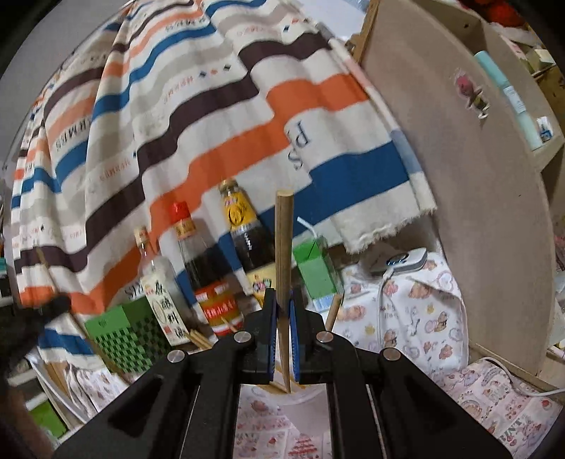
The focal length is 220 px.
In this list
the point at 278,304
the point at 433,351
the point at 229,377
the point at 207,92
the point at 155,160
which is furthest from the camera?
the point at 155,160

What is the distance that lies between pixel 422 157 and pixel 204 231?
37.6 cm

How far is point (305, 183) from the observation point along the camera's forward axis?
0.361 metres

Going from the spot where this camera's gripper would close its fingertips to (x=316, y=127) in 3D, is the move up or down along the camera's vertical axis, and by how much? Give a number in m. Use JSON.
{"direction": "up", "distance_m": 0.181}

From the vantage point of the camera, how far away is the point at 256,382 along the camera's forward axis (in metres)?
0.066

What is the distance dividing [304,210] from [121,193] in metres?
0.416

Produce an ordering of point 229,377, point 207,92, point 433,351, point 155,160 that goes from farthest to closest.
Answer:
1. point 155,160
2. point 207,92
3. point 433,351
4. point 229,377

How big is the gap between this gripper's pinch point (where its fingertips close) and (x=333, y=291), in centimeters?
19.7

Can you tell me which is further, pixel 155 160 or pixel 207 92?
pixel 155 160

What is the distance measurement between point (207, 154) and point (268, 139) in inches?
4.36

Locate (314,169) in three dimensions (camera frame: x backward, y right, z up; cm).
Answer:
(-26.9, 4.1, 8.8)

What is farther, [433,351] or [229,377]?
[433,351]

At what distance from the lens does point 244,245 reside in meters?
0.323

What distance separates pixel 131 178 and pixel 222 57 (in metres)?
0.352

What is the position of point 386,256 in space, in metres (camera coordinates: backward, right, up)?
(-0.369, 0.193, -0.035)

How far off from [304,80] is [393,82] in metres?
0.133

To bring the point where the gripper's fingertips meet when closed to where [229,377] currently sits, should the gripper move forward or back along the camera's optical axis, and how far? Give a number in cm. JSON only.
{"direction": "back", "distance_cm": 7.3}

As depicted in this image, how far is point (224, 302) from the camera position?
34.2cm

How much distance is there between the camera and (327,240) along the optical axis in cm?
36.4

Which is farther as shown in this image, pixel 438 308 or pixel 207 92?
pixel 207 92

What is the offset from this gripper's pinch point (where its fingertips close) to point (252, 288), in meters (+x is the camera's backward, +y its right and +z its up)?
(-0.201, -0.049, -0.043)

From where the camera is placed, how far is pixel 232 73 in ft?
1.148

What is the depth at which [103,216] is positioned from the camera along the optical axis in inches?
14.09

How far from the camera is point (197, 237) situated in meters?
0.358

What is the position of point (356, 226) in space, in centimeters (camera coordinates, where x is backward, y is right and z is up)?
(-25.7, 9.1, 1.4)

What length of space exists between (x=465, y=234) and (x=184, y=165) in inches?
18.78

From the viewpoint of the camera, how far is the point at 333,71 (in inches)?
10.69
